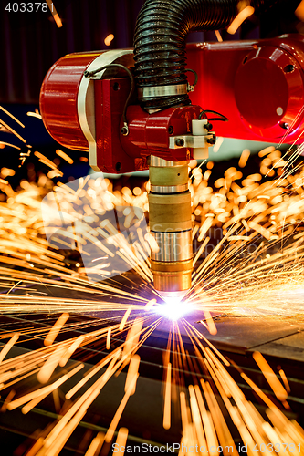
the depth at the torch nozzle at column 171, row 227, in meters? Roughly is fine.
Around 1.03 m.
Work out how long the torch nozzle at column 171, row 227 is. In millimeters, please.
I'd say 177 mm.
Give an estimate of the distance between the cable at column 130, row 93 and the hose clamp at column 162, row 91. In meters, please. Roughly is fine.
Roughly 0.05 m in a straight line.
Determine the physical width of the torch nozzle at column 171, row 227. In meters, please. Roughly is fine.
Something like 0.05 m.
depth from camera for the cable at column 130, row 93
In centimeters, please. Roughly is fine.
Maybe 103 cm.
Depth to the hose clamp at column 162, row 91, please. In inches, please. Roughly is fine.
The depth is 39 in.
